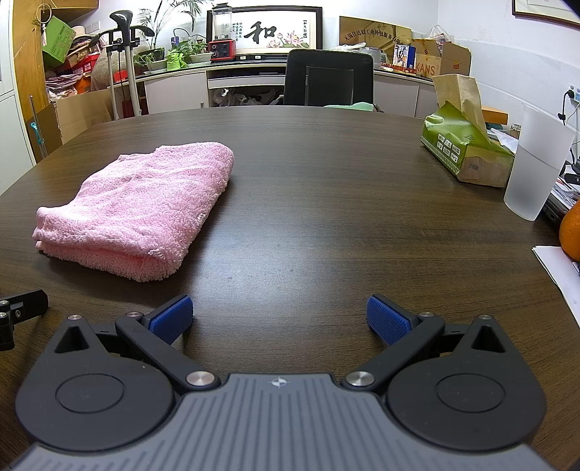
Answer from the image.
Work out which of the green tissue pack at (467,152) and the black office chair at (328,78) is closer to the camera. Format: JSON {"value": "green tissue pack"}
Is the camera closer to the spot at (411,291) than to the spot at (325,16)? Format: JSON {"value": true}
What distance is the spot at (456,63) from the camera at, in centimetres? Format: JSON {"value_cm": 116.1}
